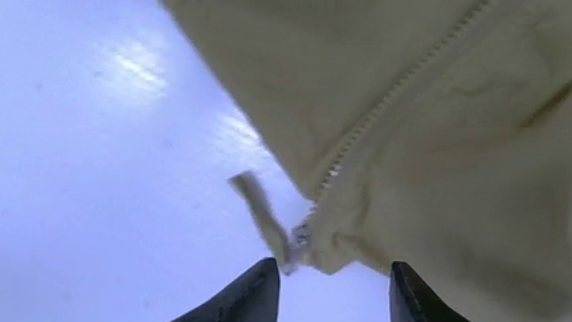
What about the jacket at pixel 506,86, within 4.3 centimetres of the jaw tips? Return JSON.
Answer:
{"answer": false}
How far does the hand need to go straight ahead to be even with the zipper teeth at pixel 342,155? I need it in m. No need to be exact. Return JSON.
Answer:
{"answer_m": 0.08}
